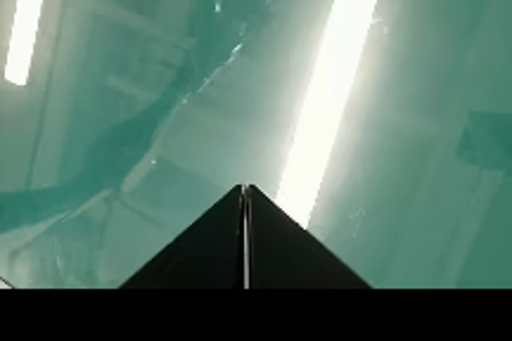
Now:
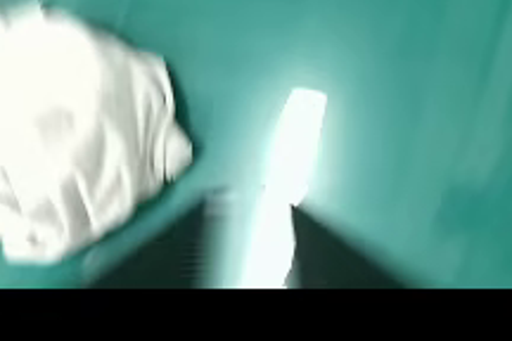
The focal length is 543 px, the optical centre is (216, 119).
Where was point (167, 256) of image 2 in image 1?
on the gripper
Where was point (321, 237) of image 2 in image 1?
on the gripper
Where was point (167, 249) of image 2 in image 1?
on the gripper
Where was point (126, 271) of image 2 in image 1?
on the gripper
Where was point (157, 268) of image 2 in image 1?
on the gripper
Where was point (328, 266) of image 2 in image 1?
on the gripper
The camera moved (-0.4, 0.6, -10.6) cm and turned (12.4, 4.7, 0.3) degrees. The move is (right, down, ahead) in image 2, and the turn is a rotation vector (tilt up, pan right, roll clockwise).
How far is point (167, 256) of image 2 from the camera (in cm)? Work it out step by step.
Match in image 1: it moves with the camera, so can't triangulate
Estimated depth ≈ 11.9 cm
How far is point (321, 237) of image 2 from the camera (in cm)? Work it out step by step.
Match in image 1: it moves with the camera, so can't triangulate
Estimated depth ≈ 12.5 cm
